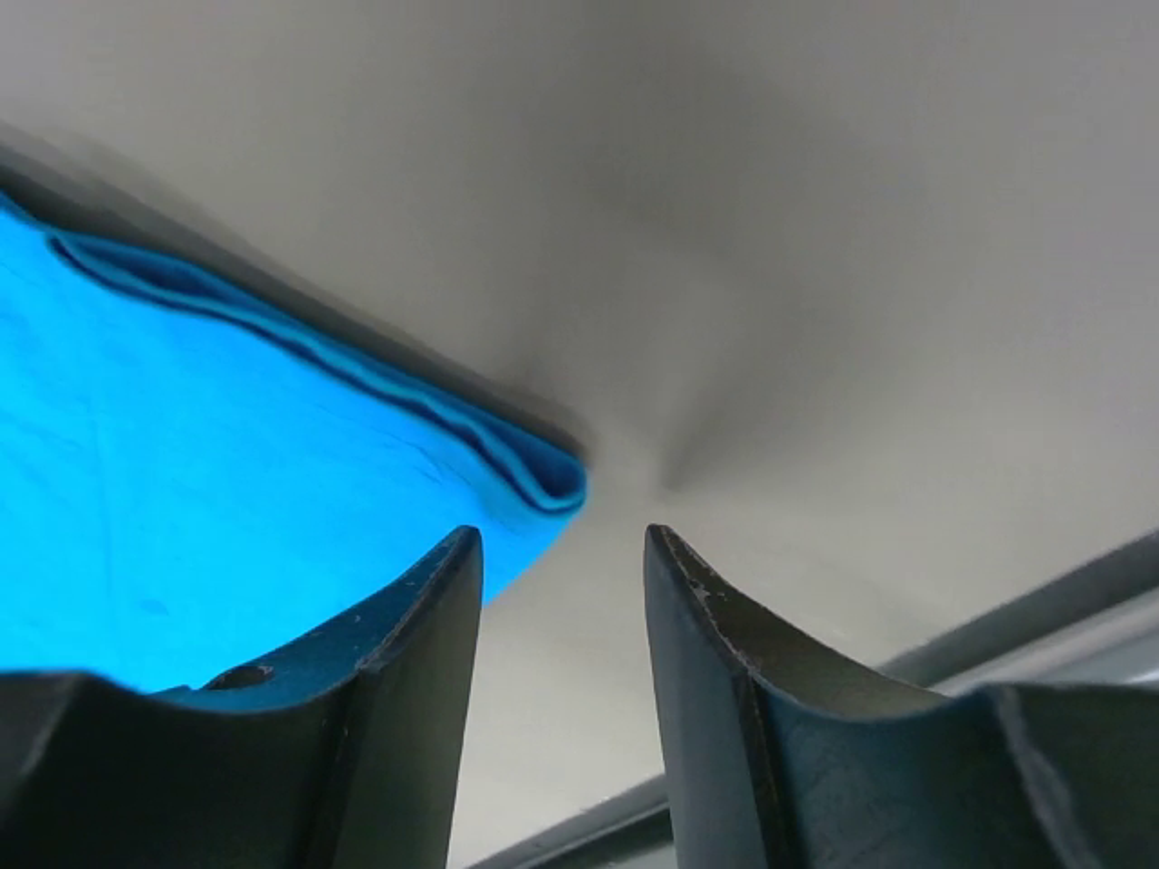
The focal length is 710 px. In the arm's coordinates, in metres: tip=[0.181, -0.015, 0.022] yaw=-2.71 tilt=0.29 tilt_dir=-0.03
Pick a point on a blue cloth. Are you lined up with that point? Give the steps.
Blue cloth: pixel (223, 475)
Where the gripper would land: (571, 510)
Error right in the image ≈ -0.093 m
Error up in the image ≈ -0.017 m (measured parallel to the ground, though from here the point appears above the landing spot)
Image right, in the arm's axes = (cos(yaw), sin(yaw)) = (cos(-2.71), sin(-2.71)) = (-0.908, -0.418)
Image up, in the arm's axes = (-sin(yaw), cos(yaw)) = (0.418, -0.908)
Move = error right · image right + error up · image up = -0.093 · (-0.908, -0.418) + (-0.017) · (0.418, -0.908) = (0.077, 0.054) m
New position = tip + move = (0.181, -0.015) + (0.077, 0.054) = (0.258, 0.039) m
Distance to move = √(0.077² + 0.054²) = 0.094 m
Lined up (within 0.02 m)? 0.094 ≥ 0.02, so no
